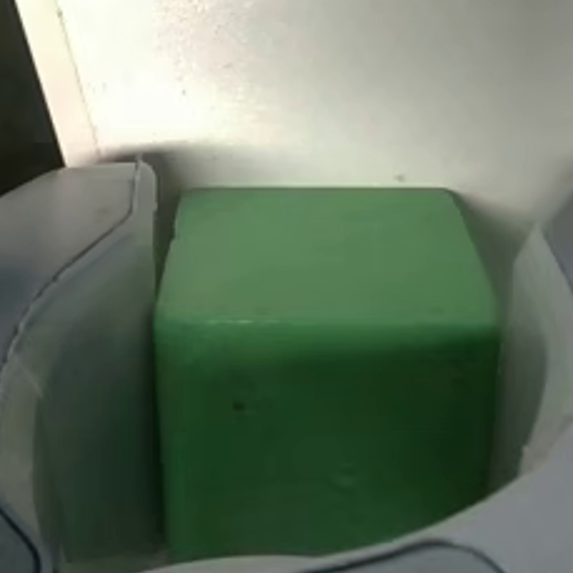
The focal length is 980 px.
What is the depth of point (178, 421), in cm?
11.8
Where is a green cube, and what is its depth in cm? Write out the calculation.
Pixel: (329, 314)
Endpoints: (159, 377), (497, 358)
Size in pixels = √((497 - 159)² + (377 - 358)²) = 339 px
Actual size ≈ 3.9 cm
Depth = focal length · actual size / size in pixels = 980 · 3.9 / 339 = 11.3 cm
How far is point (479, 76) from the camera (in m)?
0.136
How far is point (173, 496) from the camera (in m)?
0.123
